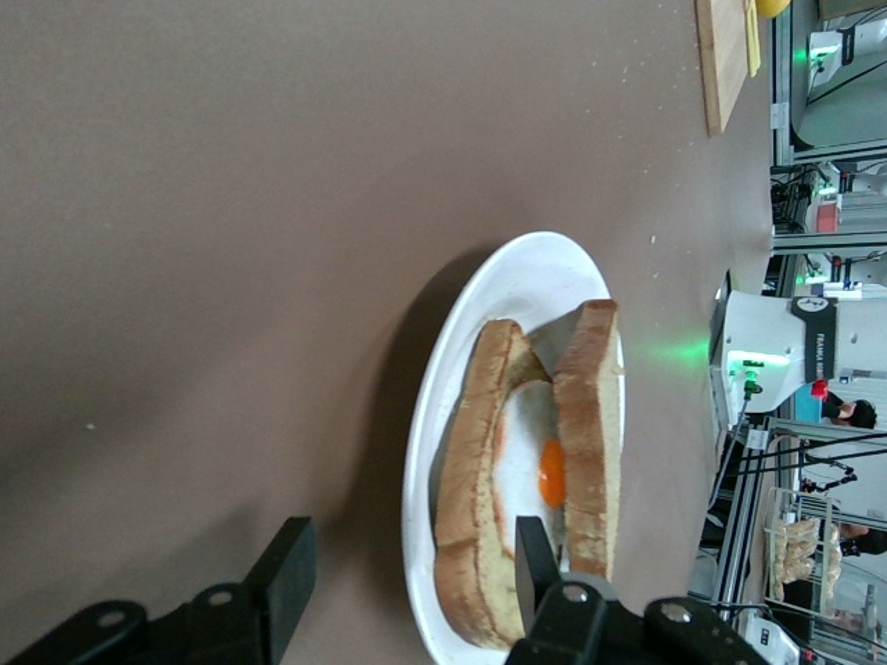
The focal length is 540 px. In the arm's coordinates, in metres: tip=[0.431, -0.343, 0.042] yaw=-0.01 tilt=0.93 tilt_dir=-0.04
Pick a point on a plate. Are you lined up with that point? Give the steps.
Plate: at (520, 277)
Spot straight below the gripper: (320, 507)
Offset right in the picture ≈ 0.116 m
Offset up in the picture ≈ 0.080 m
Picture right, in the arm's axes = (cos(yaw), sin(yaw)) = (cos(-0.01), sin(-0.01)) = (1.000, -0.010)
Picture up, in the arm's axes = (-sin(yaw), cos(yaw)) = (0.010, 1.000)
Move = offset right * picture right + offset up * picture up = 0.116 * (1.000, -0.010) + 0.080 * (0.010, 1.000) = (0.117, 0.079) m
Target = tip + move = (0.431, -0.343) + (0.117, 0.079) = (0.548, -0.264) m
Length of the move = sqrt(0.117^2 + 0.079^2) = 0.141 m
Lined up (within 0.02 m)? 0.141 >= 0.02, so no
